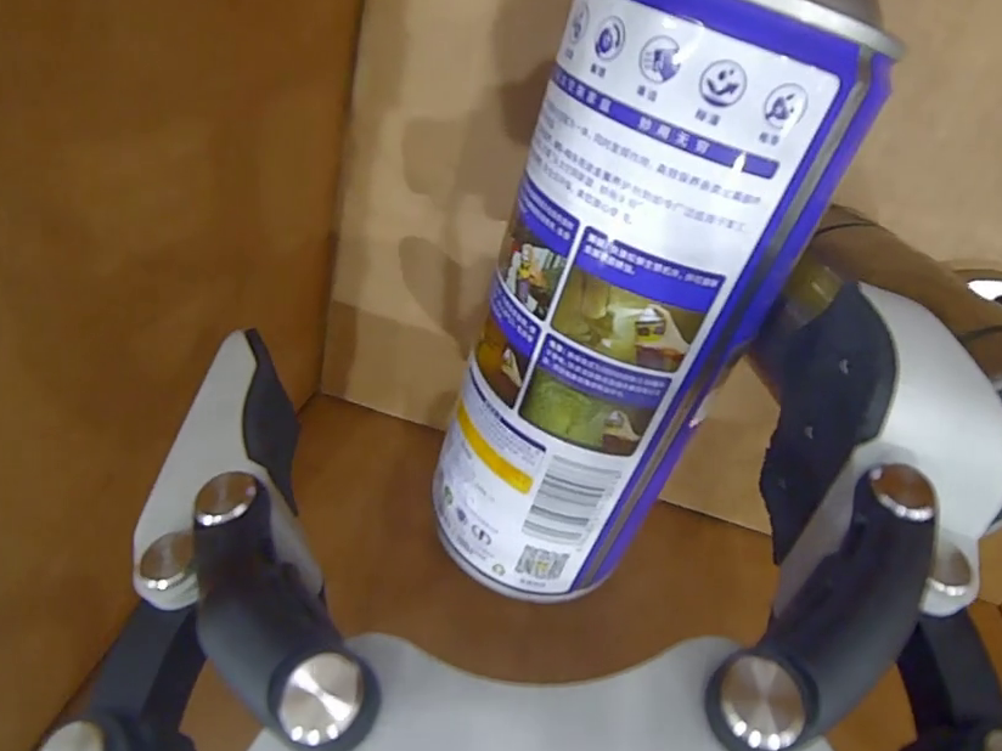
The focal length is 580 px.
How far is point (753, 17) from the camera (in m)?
0.083
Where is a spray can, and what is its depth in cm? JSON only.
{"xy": [724, 62], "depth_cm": 8.6}
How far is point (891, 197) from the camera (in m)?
0.156
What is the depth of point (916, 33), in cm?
13.6
